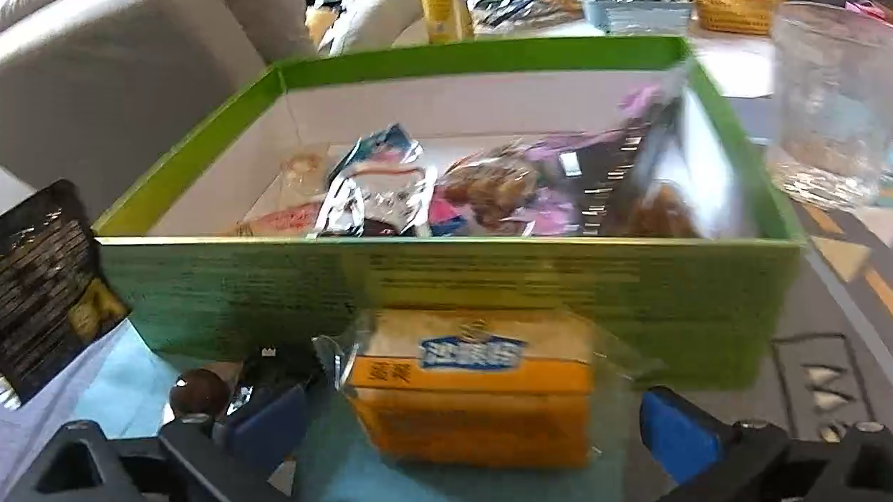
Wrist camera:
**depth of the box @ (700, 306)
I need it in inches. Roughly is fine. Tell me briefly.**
The box @ (700, 306) has a depth from the camera of 6 inches.

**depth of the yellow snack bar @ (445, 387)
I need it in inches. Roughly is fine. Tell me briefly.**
The yellow snack bar @ (445, 387) has a depth from the camera of 6 inches.

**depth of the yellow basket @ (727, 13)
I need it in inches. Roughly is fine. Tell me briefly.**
The yellow basket @ (727, 13) has a depth from the camera of 30 inches.

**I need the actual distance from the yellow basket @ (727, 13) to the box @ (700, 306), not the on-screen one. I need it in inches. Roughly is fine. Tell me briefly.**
A string stretched from the yellow basket @ (727, 13) to the box @ (700, 306) would measure 33 inches.

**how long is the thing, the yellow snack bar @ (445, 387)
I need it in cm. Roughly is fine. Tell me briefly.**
The longest visible dimension of the yellow snack bar @ (445, 387) is 7 centimetres.

